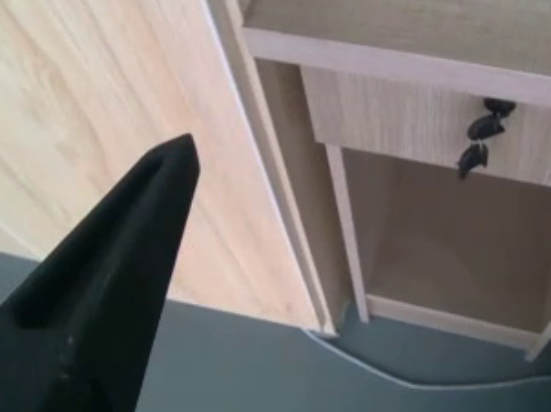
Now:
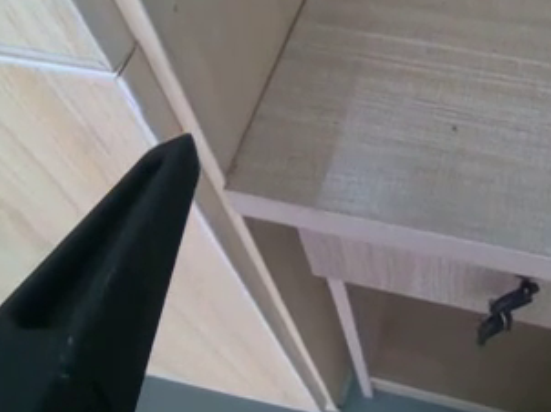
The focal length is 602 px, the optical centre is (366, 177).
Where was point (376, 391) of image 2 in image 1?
[372, 315]
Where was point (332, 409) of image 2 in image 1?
[331, 331]
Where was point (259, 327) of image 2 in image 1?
[267, 203]
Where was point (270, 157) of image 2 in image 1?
[281, 4]
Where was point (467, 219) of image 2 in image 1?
[448, 45]
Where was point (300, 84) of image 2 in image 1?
out of view
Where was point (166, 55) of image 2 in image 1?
out of view
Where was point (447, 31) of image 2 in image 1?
out of view
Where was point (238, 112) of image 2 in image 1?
out of view
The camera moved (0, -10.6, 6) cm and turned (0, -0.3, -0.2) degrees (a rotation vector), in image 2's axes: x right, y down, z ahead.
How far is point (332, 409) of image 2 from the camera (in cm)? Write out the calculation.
In image 1: (331, 331)
Lens distortion: small
Corrected for the turn = (331, 331) rotated by (0, 0.3, 0.2) degrees = (334, 331)
Shift in y = 331 - 409 = -78 px
Pixels from centre = 331 - 177 = 154 px
Depth = (focal length · move down - pixels from centre · move ahead) / shift = (602 · (-10.6) - 154 · 6) / (-78) = (-6381.2 - 924) / (-78) = -7305.2 / (-78) = 93.7 cm
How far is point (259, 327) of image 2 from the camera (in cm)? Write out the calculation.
In image 1: (267, 203)
Lens distortion: small
Corrected for the turn = (267, 203) rotated by (0, 0.3, 0.2) degrees = (270, 203)
Shift in y = 203 - 327 = -124 px
Pixels from centre = 203 - 177 = 26 px
Depth = (focal length · move down - pixels from centre · move ahead) / shift = (602 · (-10.6) - 26 · 6) / (-124) = (-6381.2 - 156) / (-124) = -6537.2 / (-124) = 52.7 cm
